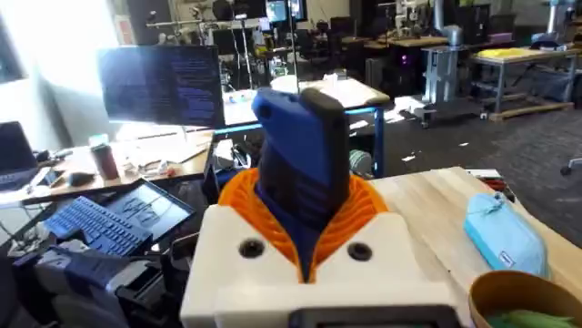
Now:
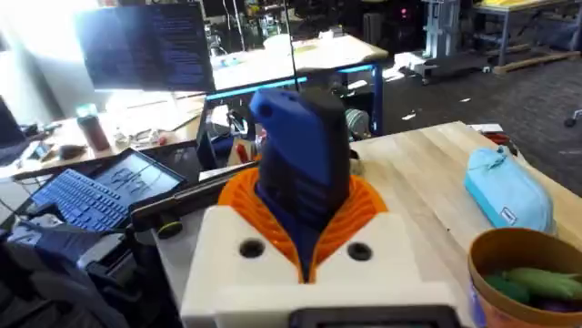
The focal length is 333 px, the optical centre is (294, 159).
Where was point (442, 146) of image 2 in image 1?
[442, 189]
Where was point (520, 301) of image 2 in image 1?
out of view
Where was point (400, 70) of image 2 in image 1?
[400, 113]
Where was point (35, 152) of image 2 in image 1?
[45, 178]
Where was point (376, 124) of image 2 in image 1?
[377, 164]
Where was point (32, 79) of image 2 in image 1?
[45, 108]
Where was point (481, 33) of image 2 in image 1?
[478, 81]
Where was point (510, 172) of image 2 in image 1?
[507, 217]
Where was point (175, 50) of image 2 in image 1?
[189, 87]
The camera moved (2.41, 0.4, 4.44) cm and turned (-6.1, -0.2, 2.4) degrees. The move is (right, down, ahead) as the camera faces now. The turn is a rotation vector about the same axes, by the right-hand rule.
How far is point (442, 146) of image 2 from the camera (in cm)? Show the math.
In image 1: (442, 189)
Lens distortion: small
Corrected for the turn = (442, 189) rotated by (6.1, 0.2, -2.4) degrees = (443, 147)
Disparity in x = 443 - 442 = 1 px, too small to triangulate
Estimated depth: about 88.3 cm
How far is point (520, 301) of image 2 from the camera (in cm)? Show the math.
In image 1: out of view, so can't triangulate
Estimated depth: about 41.1 cm
